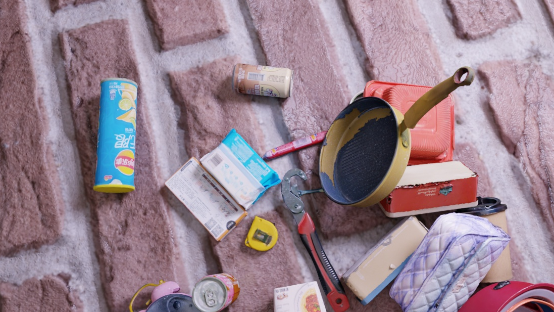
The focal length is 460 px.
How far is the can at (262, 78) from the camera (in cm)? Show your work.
Opposite edges: (232, 77), (292, 83)
Physical size across the view ~ 11.8 cm
Apparent size = sqrt((292 - 232)**2 + (83 - 77)**2) = 60 px
Distance from the camera = focal length * physical size / apparent size = 460 * 11.8 / 60 = 90.5 cm
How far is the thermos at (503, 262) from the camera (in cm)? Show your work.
Opposite edges: (478, 196), (508, 280)
Physical size across the view ~ 15.8 cm
Apparent size = sqrt((508 - 478)**2 + (280 - 196)**2) = 89 px
Distance from the camera = focal length * physical size / apparent size = 460 * 15.8 / 89 = 81.7 cm
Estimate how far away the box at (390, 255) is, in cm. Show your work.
Opposite edges: (352, 292), (423, 224)
Physical size across the view ~ 17.2 cm
Apparent size = sqrt((423 - 352)**2 + (292 - 224)**2) = 98 px
Distance from the camera = focal length * physical size / apparent size = 460 * 17.2 / 98 = 80.7 cm
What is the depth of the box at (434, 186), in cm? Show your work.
Opposite edges: (379, 202), (476, 189)
Physical size across the view ~ 17.4 cm
Apparent size = sqrt((476 - 379)**2 + (202 - 189)**2) = 98 px
Distance from the camera = focal length * physical size / apparent size = 460 * 17.4 / 98 = 81.7 cm
